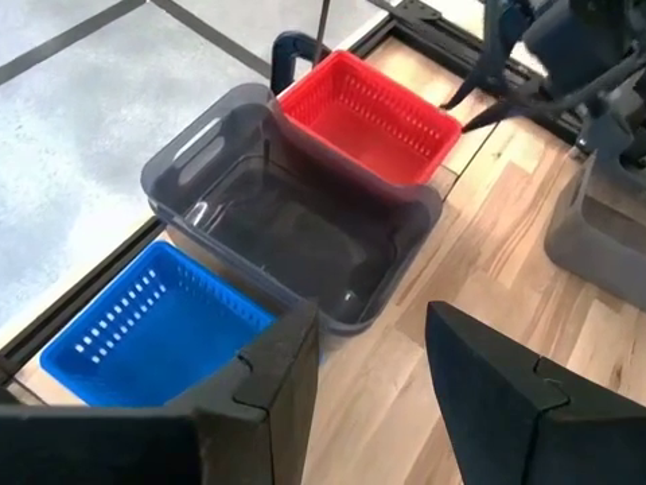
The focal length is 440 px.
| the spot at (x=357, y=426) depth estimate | 39 cm |
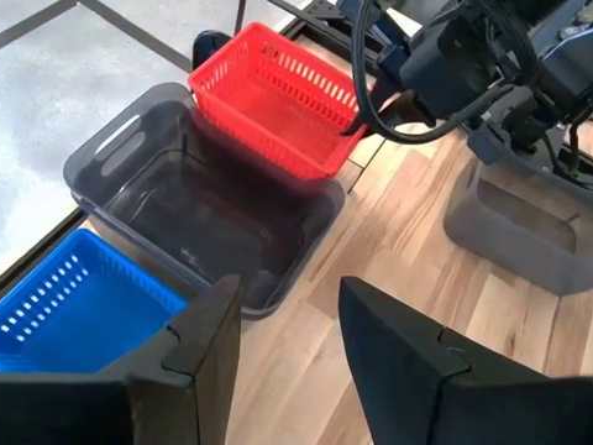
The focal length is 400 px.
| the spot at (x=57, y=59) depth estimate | 156 cm |
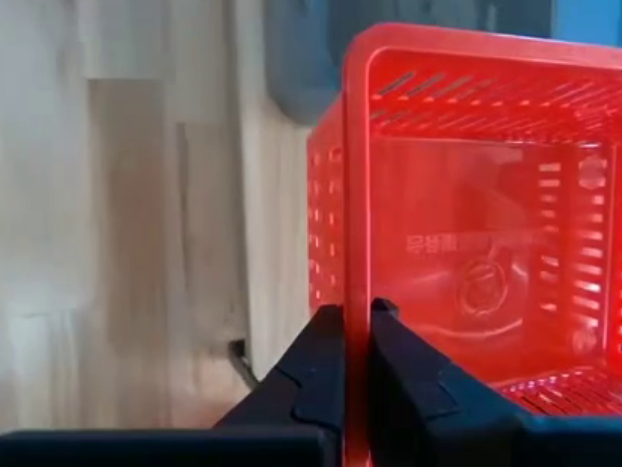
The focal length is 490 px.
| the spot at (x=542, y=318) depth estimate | 21 cm |
